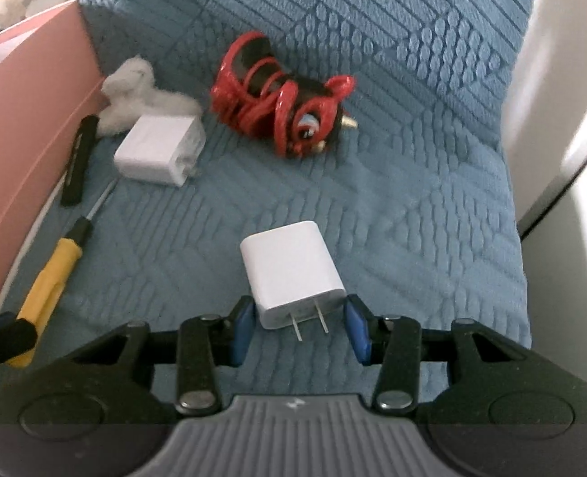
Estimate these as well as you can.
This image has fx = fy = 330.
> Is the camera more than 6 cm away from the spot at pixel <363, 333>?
Yes
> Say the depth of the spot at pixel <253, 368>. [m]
0.159 m
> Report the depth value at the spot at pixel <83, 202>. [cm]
22.4 cm
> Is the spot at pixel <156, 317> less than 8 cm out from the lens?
No
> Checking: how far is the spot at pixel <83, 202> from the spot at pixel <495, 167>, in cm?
31.3 cm
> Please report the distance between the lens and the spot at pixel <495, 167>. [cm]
20.6 cm
